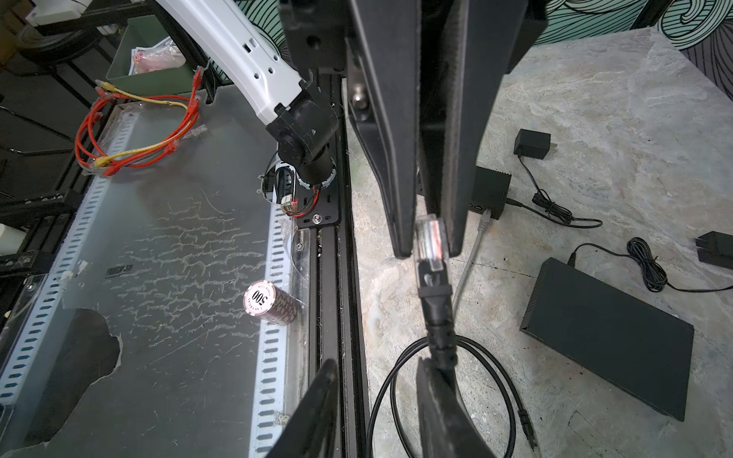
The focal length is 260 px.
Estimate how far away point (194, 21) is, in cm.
27.1
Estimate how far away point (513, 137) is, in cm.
47.4
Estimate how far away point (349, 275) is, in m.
0.39
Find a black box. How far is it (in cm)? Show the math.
Position in the image: (607, 329)
Edges: (597, 374), (634, 298)
Apparent size = √((634 - 597)² + (374 - 298)²) = 85 px
Real size ≈ 10.4 cm
Depth = focal length · real size / apparent size = 260 · 10.4 / 85 = 31.8 cm
